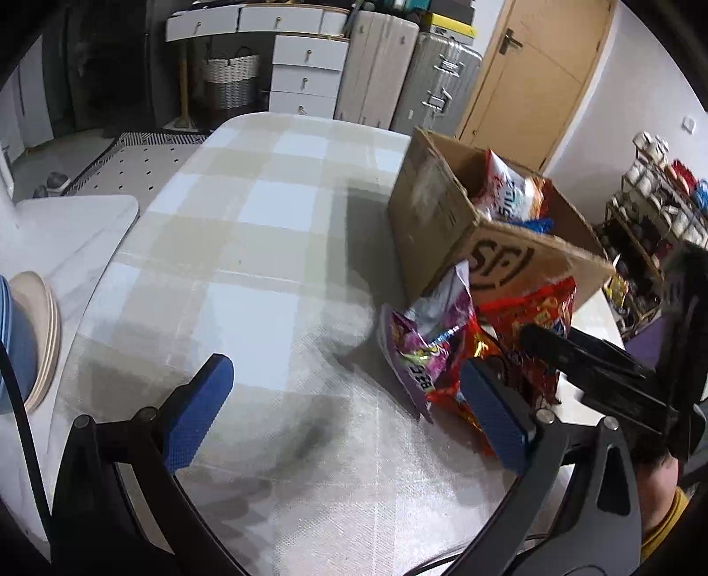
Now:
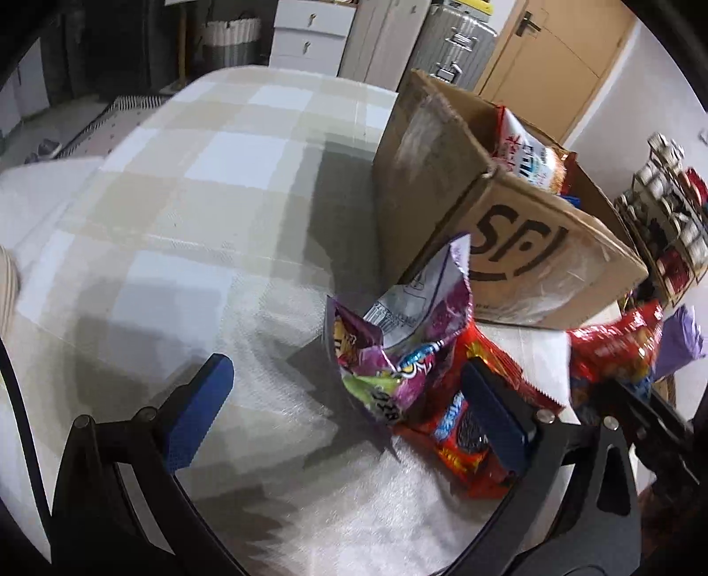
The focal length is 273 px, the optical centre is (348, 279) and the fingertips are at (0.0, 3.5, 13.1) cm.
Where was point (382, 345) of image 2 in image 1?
[418, 332]
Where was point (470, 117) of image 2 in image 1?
[463, 165]
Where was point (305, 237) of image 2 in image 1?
[345, 268]
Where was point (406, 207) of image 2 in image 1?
[422, 242]
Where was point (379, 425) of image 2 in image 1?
[415, 394]
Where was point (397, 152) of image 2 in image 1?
[410, 200]
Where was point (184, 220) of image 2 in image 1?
[246, 257]
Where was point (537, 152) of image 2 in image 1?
[518, 185]
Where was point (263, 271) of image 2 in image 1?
[318, 295]
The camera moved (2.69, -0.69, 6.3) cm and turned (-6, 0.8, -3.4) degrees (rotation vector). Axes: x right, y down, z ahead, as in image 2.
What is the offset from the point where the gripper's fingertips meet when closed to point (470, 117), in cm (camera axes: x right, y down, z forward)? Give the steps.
Same point in image 1: (463, 165)
Lens distortion: too large to triangulate
Depth ≈ 20.8 cm
Right of the camera ≈ 11.7 cm
Down from the camera ≈ -15.5 cm
From the fingertips = (right, down, depth) - fingertips = (11.7, -15.5, 20.8) - (0.0, 3.5, 13.1) = (11.7, -19.0, 7.7) cm
Between the fingers? no
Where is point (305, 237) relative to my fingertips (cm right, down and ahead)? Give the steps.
Same point in image 1: (345, 268)
Lens distortion: small
Without the rotation = (345, 268) rotated by (6, -0.8, 3.4) degrees = (343, 239)
Shift in x = 343 - 305 = 38 px
Pixels from centre = 343 - 348 = -5 px
Depth = (focal length * move right - pixels from centre * move ahead) / shift = (273 * 2.69 - (-5) * 6.3) / 38 = (734.37 - (-31.5)) / 38 = 765.87 / 38 = 20.2 cm
Right of the camera = (x - centre x) * depth / focal length = (305 - 348) * 20.2 / 273 = -3.2 cm
Down from the camera = (y - centre y) * depth / focal length = (237 - 279) * 20.2 / 273 = -3.1 cm
From the fingertips = (right, down, depth) - fingertips = (-3.2, -3.1, 20.2) - (0.0, 3.5, 13.1) = (-3.2, -6.6, 7.1) cm
Between the fingers? no
